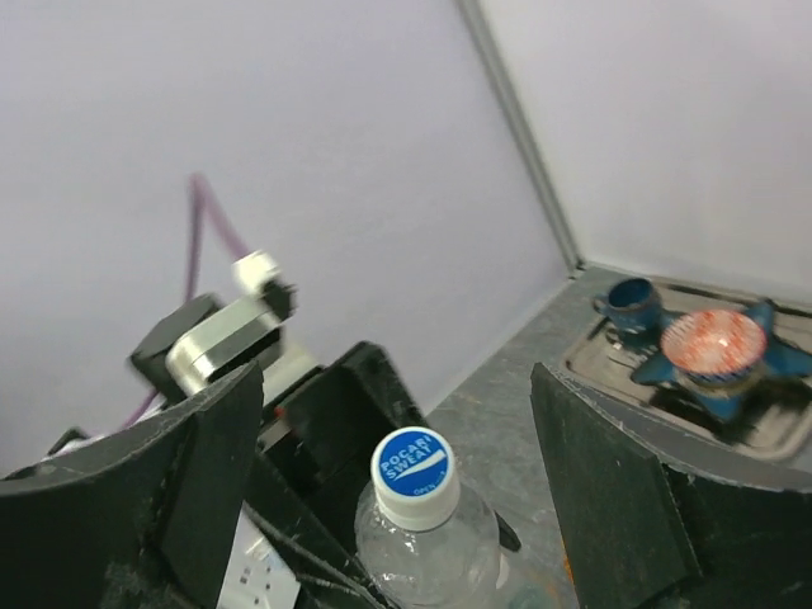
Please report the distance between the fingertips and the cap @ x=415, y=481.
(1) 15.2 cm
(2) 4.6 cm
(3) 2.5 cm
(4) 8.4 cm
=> 2
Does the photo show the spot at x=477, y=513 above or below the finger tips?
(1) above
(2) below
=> 2
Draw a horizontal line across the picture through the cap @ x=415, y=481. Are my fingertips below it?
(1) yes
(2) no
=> 2
